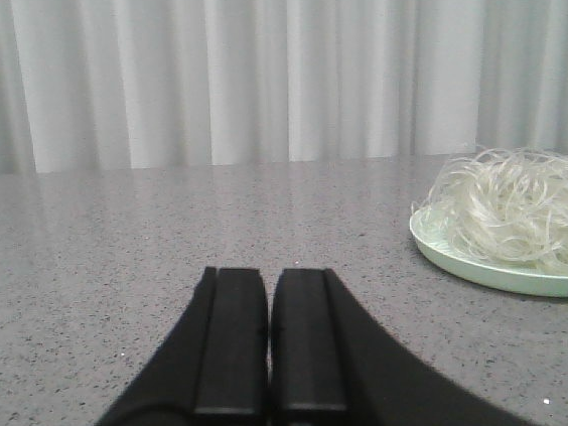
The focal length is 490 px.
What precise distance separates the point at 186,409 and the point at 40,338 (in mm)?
302

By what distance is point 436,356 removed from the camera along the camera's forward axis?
0.296m

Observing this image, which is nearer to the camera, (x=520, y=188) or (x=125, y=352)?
(x=125, y=352)

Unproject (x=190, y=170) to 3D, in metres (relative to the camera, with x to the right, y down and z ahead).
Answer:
(-0.148, -0.067, 0.778)

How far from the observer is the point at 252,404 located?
0.244ft

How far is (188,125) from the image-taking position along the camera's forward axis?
2.596 feet

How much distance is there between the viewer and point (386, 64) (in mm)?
757

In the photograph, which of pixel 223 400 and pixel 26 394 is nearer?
pixel 223 400

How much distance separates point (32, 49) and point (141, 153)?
8.55 inches

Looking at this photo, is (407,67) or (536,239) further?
(407,67)

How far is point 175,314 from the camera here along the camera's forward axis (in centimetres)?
35.0

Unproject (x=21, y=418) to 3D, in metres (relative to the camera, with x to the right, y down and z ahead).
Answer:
(-0.134, 0.105, 0.257)

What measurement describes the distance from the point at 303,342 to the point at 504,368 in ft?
0.766

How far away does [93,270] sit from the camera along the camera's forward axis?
0.428 meters

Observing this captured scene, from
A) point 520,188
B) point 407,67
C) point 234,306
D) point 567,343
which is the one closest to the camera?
point 234,306

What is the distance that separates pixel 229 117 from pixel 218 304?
70.0 cm

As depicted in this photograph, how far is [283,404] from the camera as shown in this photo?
0.077 metres

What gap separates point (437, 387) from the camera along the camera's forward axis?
7.3cm

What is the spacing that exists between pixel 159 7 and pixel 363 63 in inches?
12.68

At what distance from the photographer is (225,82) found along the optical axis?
2.475 ft

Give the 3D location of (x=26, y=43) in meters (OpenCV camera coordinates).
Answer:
(-0.381, -0.251, 0.717)

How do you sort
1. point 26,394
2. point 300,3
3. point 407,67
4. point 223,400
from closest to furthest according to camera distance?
point 223,400, point 26,394, point 300,3, point 407,67
